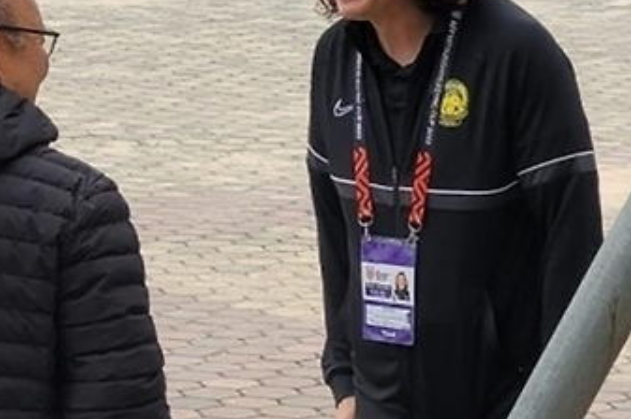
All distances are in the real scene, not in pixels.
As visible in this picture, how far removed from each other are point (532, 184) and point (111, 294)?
90 centimetres

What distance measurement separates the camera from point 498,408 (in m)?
4.12

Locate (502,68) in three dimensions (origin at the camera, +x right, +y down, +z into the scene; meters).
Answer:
(0.32, -0.24, 4.00)

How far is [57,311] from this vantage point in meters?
3.47

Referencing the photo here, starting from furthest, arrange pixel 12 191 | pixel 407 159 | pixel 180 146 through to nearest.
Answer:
pixel 180 146 > pixel 407 159 > pixel 12 191

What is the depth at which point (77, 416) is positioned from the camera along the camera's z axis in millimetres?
3470

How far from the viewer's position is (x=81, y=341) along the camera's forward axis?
3470 mm

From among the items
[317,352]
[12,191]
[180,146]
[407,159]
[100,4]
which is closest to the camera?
[12,191]

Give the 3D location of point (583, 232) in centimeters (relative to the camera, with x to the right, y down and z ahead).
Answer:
(45, 4, 400)

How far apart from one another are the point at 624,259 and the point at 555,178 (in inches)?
49.8

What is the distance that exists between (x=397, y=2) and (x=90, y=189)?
0.84 m

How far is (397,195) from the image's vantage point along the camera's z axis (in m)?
4.11

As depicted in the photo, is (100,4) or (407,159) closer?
(407,159)

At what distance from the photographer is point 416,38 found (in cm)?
413

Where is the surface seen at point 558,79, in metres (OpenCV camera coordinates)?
(0.42, -0.22, 4.03)

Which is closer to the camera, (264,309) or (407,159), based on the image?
(407,159)

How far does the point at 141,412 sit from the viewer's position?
3.50 metres

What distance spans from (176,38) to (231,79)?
1.44 meters

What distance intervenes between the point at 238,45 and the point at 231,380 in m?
7.24

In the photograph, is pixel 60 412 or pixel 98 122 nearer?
pixel 60 412

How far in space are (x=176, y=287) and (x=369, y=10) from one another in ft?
17.5

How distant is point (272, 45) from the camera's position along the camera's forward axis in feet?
49.6

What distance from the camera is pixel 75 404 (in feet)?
11.4
